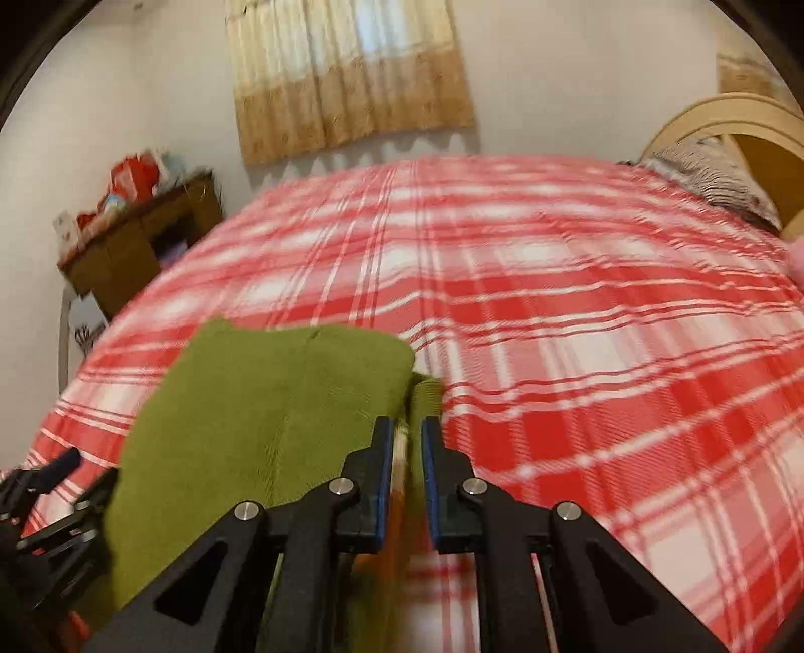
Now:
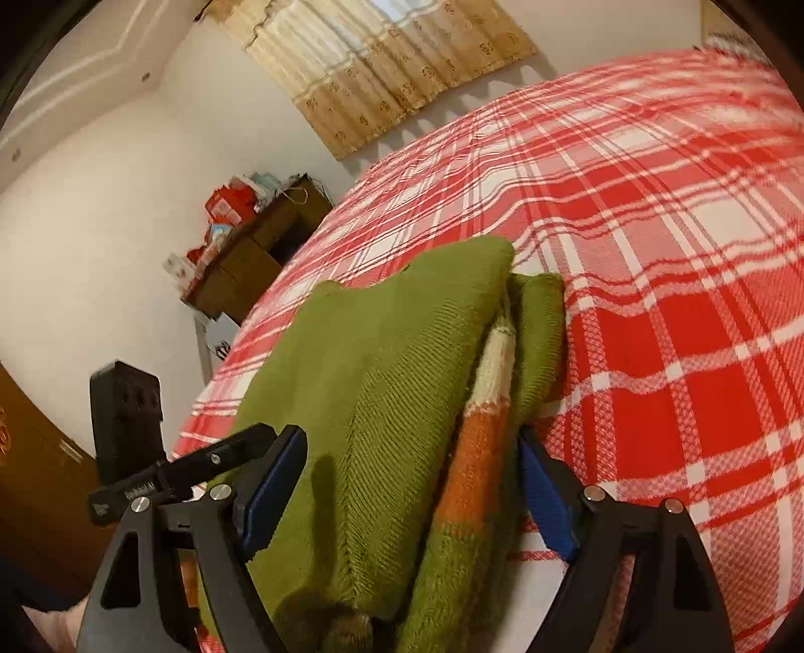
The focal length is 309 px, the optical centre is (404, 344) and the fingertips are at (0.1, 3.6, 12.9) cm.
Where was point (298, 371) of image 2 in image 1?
[188, 411]
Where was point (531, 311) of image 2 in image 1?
[418, 407]
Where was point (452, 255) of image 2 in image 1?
[361, 339]
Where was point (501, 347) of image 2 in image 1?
[404, 447]
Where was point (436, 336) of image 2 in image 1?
[345, 421]
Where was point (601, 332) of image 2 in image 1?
[470, 434]
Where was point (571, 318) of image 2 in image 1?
[447, 420]
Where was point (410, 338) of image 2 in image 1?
[319, 416]
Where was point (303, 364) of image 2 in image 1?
[194, 405]
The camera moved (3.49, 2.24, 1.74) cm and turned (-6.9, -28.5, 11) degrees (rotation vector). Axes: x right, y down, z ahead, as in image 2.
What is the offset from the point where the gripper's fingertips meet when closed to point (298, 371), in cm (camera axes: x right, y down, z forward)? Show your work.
Same point in image 1: (188, 411)
Lens distortion: too large to triangulate
Estimated depth ~ 21.9 cm
Right of the camera ~ -7.9 cm
Down from the camera ~ 2.0 cm
From the fingertips = (right, down, depth) - fingertips = (-7.9, 2.0, 21.9) - (0.1, 3.6, 12.9) = (-8.0, -1.6, 9.0) cm
Would the fingertips close on that exact spot? no
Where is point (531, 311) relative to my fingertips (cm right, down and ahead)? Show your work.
Same point in image 1: (418, 407)
Lens distortion: too large to triangulate
Estimated depth ~ 13.3 cm
Right of the camera ~ 5.8 cm
Down from the camera ~ -1.5 cm
From the fingertips = (right, down, depth) - fingertips = (5.8, -1.5, 13.3) - (0.1, 3.6, 12.9) = (5.7, -5.1, 0.4) cm
Would the fingertips close on that exact spot? no
